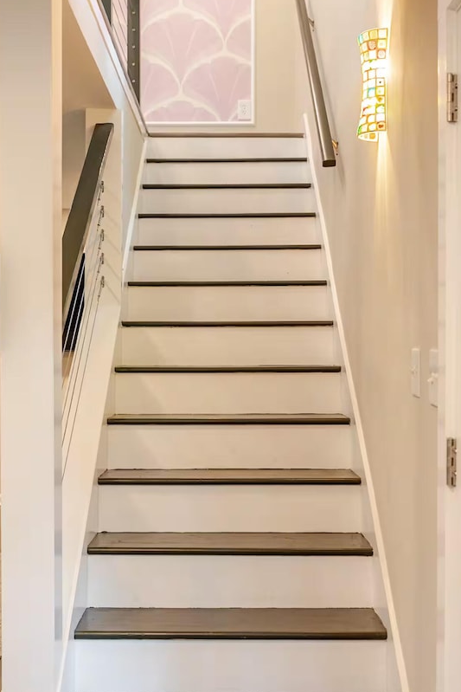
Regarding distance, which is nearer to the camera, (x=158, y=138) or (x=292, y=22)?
(x=158, y=138)

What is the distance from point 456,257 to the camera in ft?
5.12

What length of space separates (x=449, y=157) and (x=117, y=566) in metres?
1.65

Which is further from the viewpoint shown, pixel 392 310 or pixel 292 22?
pixel 292 22

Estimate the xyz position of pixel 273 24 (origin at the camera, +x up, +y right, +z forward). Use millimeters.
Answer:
(2492, 335, 5476)

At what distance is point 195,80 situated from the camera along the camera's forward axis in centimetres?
544

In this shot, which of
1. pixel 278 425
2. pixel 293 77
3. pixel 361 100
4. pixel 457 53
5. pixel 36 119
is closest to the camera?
pixel 457 53

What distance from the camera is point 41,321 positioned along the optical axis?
75.2 inches

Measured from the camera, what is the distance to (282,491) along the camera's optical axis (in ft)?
8.42

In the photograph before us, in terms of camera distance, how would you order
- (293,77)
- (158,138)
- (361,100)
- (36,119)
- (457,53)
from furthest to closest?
(293,77) → (158,138) → (361,100) → (36,119) → (457,53)

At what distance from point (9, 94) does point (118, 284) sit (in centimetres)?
136

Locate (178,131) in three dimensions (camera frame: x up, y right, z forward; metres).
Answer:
(1.64, -0.40, 5.35)

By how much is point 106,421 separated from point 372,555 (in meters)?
1.14

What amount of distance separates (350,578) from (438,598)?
31.0 inches

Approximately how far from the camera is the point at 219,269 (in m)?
3.63

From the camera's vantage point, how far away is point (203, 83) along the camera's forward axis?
17.9 feet

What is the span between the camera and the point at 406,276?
1.97m

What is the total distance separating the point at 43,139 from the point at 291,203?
2.31 meters

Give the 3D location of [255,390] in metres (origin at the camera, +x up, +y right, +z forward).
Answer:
(-0.19, 0.11, 3.05)

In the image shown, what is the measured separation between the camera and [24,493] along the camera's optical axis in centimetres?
191

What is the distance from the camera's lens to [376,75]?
2.22 meters

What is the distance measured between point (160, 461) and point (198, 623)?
75 cm

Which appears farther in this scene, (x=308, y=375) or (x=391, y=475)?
(x=308, y=375)
